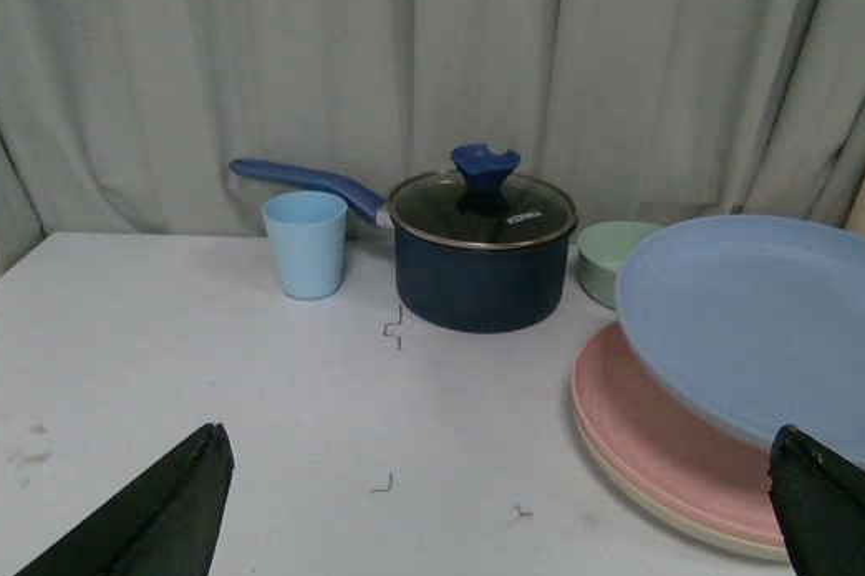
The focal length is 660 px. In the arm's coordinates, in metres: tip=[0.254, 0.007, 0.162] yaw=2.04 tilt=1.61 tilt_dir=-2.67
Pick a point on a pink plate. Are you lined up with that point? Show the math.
Pink plate: pixel (668, 456)
Going straight down, the gripper lands: below the picture
Error right in the picture ≈ 0.156 m
Error up in the picture ≈ 0.250 m
Picture right, in the arm's axes = (cos(yaw), sin(yaw)) = (cos(2.04), sin(2.04)) = (-0.452, 0.892)
Picture up, in the arm's axes = (-sin(yaw), cos(yaw)) = (-0.892, -0.452)
Move = error right · picture right + error up · picture up = 0.156 · (-0.452, 0.892) + 0.250 · (-0.892, -0.452) = (-0.294, 0.026) m
Goal = tip + move = (0.254, 0.007) + (-0.294, 0.026) = (-0.040, 0.033) m
Length of the move = √((-0.294)² + 0.026²) = 0.295 m
Lined up (within 0.02 m)? 0.295 ≥ 0.02, so no
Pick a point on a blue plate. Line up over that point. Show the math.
Blue plate: pixel (791, 330)
Going straight down, the gripper lands: below the picture
Error right in the picture ≈ 0.240 m
Error up in the picture ≈ 0.298 m
Picture right, in the arm's axes = (cos(yaw), sin(yaw)) = (cos(2.04), sin(2.04)) = (-0.452, 0.892)
Picture up, in the arm's axes = (-sin(yaw), cos(yaw)) = (-0.892, -0.452)
Move = error right · picture right + error up · picture up = 0.240 · (-0.452, 0.892) + 0.298 · (-0.892, -0.452) = (-0.374, 0.079) m
Goal = tip + move = (0.254, 0.007) + (-0.374, 0.079) = (-0.120, 0.086) m
Length of the move = √((-0.374)² + 0.079²) = 0.382 m
Lined up before moving (within 0.02 m)? 0.382 ≥ 0.02, so no
